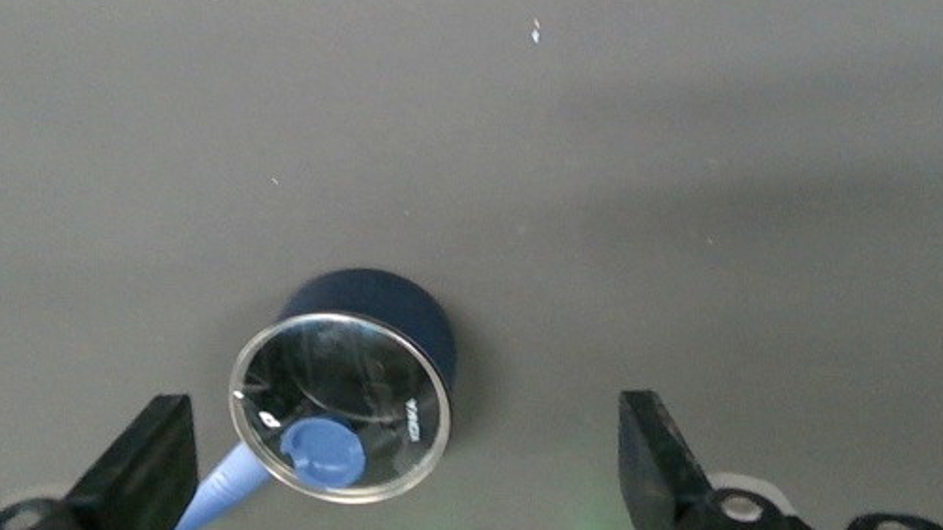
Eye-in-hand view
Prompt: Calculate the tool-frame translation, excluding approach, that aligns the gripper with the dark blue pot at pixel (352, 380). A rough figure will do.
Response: 3 inches left / 5 inches down

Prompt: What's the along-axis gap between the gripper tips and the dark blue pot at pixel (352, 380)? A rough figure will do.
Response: approx. 15 inches

